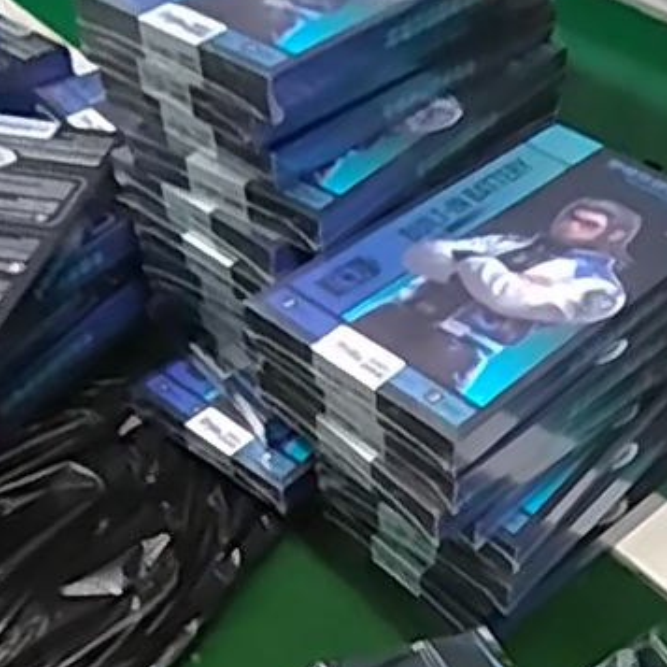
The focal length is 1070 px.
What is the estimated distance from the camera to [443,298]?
0.368 metres

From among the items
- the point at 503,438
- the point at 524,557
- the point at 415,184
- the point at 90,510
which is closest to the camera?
the point at 503,438

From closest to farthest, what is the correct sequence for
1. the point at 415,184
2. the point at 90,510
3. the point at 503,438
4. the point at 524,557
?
the point at 503,438 → the point at 524,557 → the point at 415,184 → the point at 90,510

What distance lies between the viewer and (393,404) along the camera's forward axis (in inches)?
13.19

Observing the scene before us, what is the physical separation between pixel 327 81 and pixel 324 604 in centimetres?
20.4

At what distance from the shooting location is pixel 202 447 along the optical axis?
47.3 cm

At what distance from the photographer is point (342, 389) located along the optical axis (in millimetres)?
352

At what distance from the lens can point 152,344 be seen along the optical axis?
1.767 ft

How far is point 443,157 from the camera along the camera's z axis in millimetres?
426

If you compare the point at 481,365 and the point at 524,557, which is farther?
the point at 524,557

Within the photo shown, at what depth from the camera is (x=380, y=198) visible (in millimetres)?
405

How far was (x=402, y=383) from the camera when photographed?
13.21 inches

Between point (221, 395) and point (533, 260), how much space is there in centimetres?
16.7

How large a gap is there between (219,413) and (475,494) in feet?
0.558

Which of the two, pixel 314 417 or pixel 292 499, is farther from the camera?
pixel 292 499

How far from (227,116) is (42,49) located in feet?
1.282

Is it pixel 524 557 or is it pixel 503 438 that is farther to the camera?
pixel 524 557

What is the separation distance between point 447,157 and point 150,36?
119mm

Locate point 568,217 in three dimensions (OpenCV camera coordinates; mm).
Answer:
(88, -43, 398)

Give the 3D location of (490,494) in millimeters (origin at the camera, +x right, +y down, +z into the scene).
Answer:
(52, 53, 348)

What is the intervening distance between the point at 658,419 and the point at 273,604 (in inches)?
6.89

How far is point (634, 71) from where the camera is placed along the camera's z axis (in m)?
0.927

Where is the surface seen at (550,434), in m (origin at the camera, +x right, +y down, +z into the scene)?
(0.073, 0.034, 0.353)
